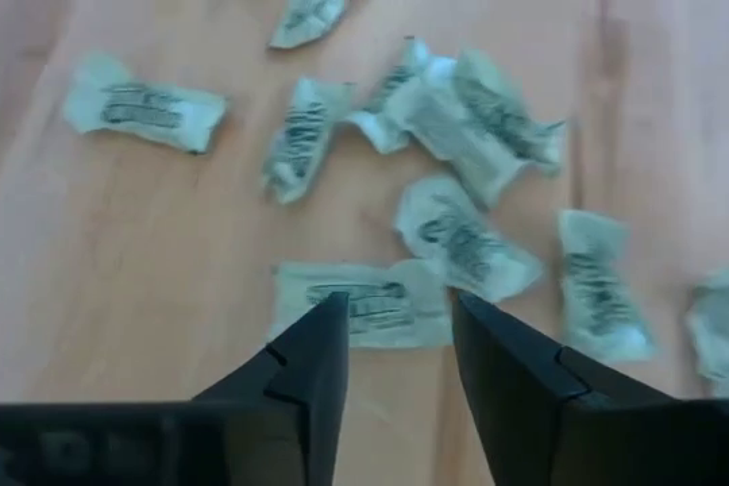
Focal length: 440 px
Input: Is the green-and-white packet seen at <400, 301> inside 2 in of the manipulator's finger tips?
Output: Yep.
